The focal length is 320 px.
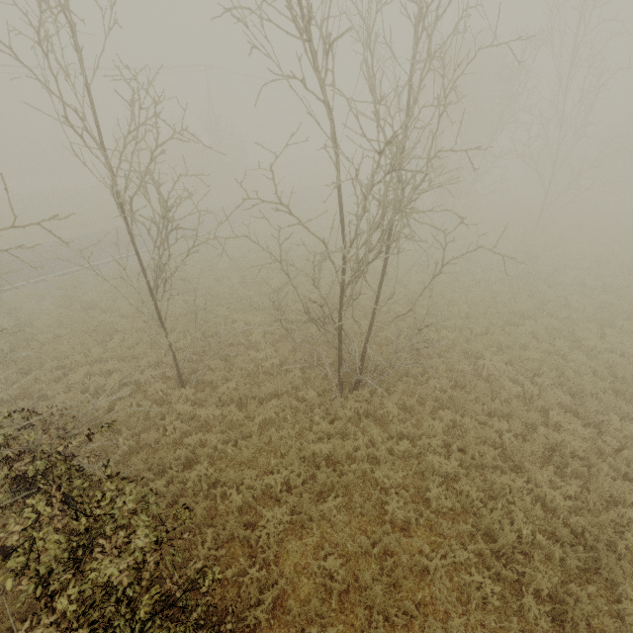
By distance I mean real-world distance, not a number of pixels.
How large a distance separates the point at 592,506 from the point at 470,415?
117 inches

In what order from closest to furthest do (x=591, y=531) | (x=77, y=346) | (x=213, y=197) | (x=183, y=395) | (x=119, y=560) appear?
(x=119, y=560) → (x=591, y=531) → (x=183, y=395) → (x=77, y=346) → (x=213, y=197)

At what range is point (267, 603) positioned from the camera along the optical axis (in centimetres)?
522

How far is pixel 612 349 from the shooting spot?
11289 millimetres

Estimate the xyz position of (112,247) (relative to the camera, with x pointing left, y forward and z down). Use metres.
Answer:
(13.25, 20.53, -4.46)

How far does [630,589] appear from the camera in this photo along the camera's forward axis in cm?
529

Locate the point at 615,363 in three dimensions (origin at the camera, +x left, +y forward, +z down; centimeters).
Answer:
(-993, 1051, 156)

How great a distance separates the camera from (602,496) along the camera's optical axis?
7.08m

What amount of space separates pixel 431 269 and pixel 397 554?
557 inches

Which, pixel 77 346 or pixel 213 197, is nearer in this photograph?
pixel 77 346

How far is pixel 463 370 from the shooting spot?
10273mm

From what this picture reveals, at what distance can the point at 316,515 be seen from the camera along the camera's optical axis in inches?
254

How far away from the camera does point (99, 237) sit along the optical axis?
2230 centimetres

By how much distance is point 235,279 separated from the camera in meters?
16.0

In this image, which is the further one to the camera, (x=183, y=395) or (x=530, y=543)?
(x=183, y=395)

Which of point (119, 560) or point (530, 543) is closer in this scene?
point (119, 560)

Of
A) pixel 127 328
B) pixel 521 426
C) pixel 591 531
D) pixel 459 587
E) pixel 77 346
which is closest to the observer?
pixel 459 587

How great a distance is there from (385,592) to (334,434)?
339cm

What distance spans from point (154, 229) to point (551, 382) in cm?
2533

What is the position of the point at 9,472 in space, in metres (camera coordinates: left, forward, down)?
(4.64, 4.79, 2.36)

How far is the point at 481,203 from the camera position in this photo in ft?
96.5
